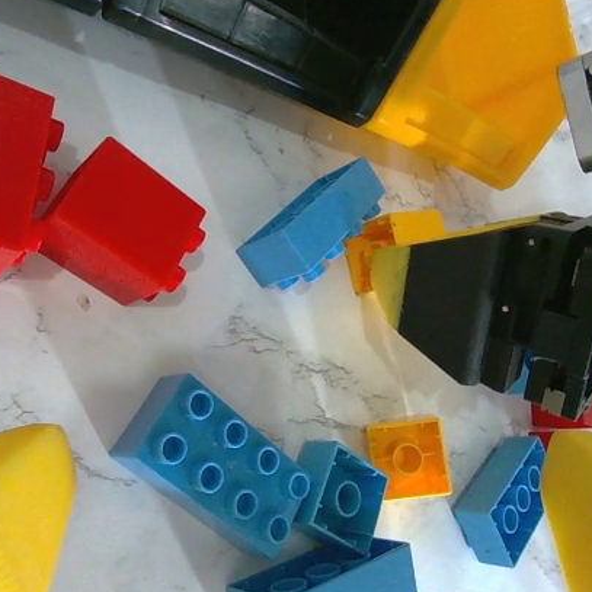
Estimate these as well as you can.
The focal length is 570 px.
[request] What forward advance puts the fingertips level with the long blue brick at (328, 588) (centimetres)?
[reply] 4.4 cm
[request] How far do I shift left or right to line up with the small yellow lego at (406, 448) (centimetres)?
[reply] right by 4.2 cm
[request] gripper pushed 16 cm where it points... still short of the small yellow lego at (406, 448)? Yes or no?
[reply] no
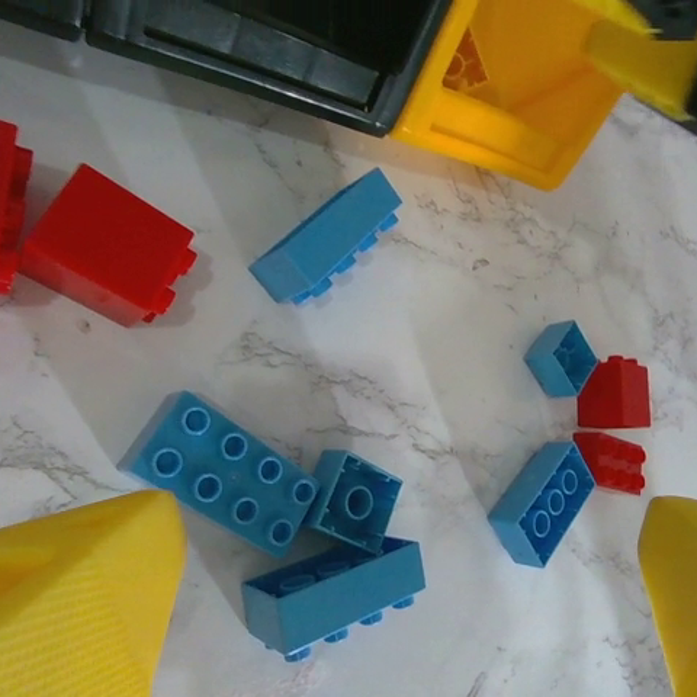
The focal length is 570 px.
[request] What forward advance puts the fingertips level with the long blue brick at (323, 247) (centimetres)?
[reply] 14.2 cm
[request] How far do I shift left or right to line up with the long blue brick at (323, 247) (centimetres)?
[reply] left by 3.6 cm
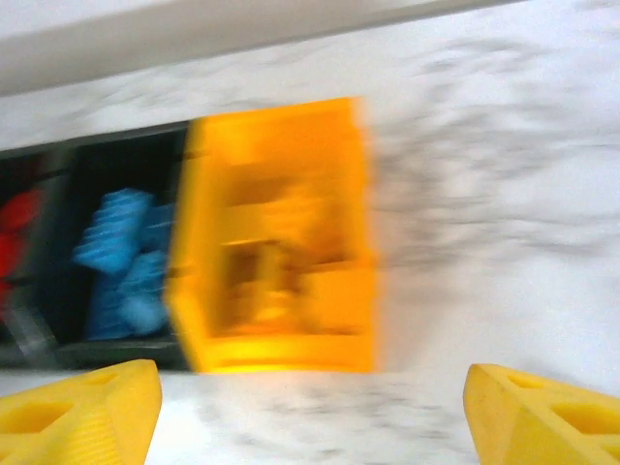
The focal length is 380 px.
[request] What forward advance puts the fingertips level with the yellow bin at (272, 283) (centimetres)?
[reply] 15.0 cm
[request] How far do I shift left or right to line up with the yellow bin at (272, 283) (centimetres)?
[reply] left by 2.7 cm
